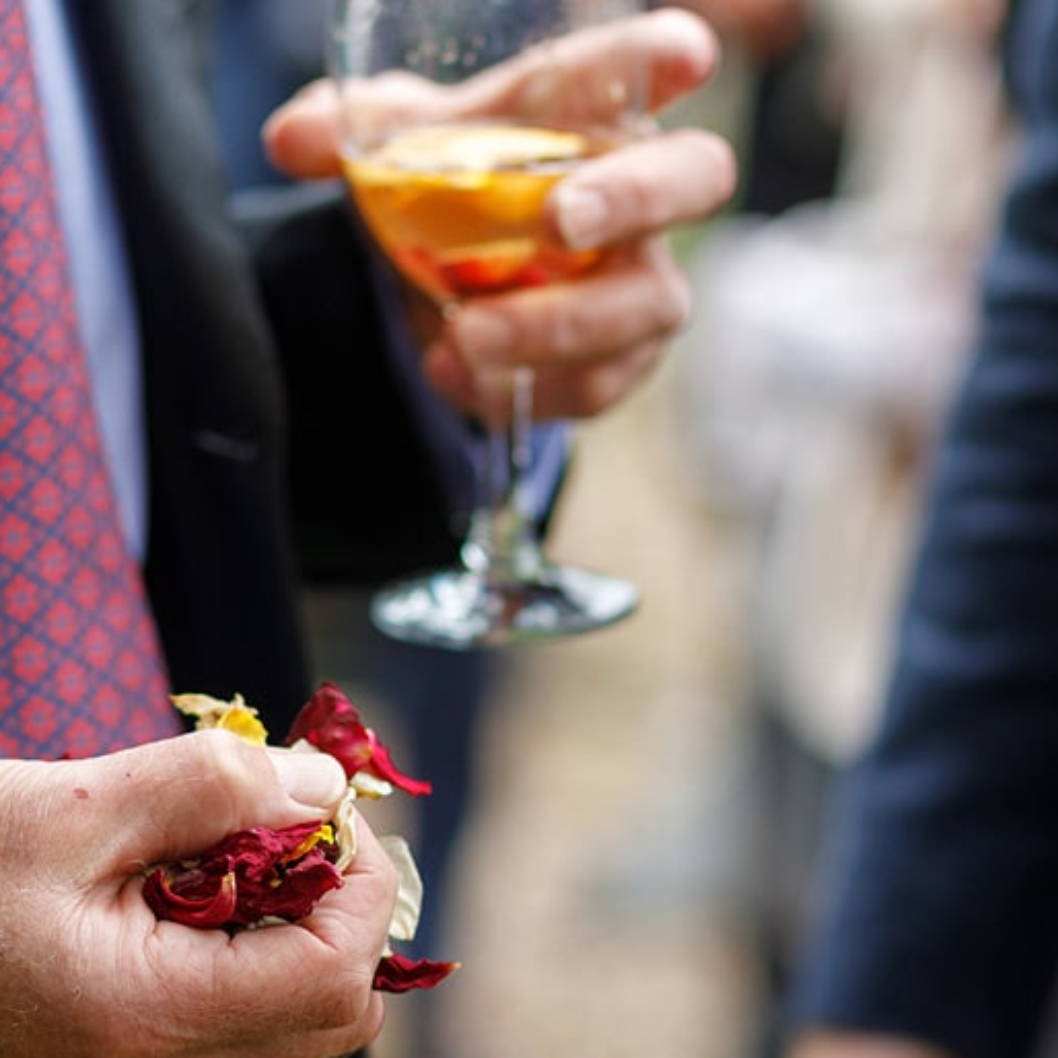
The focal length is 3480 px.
[request] Please identify which of the handful of confetti seen at (301, 849) and the wine glass base seen at (499, 608) is nearest the camera.
1) the wine glass base
2) the handful of confetti
[reply] 2) the handful of confetti
[request] Calculate the distance from the wine glass base seen at (499, 608) to the handful of confetti seen at (301, 849).
1) 1.7 in
2) 0.8 in
3) 3.6 in
4) 7.9 in
[reply] 4) 7.9 in
[request] Edge to edge, how wide is the handful of confetti seen at (301, 849)?
1) 0.5 in
2) 1.1 in
3) 2.4 in
4) 5.2 in
[reply] 3) 2.4 in
[request] The wine glass base seen at (499, 608) length?
1) 2.6 in
2) 5.5 in
3) 23.7 in
4) 11.4 in
[reply] 1) 2.6 in
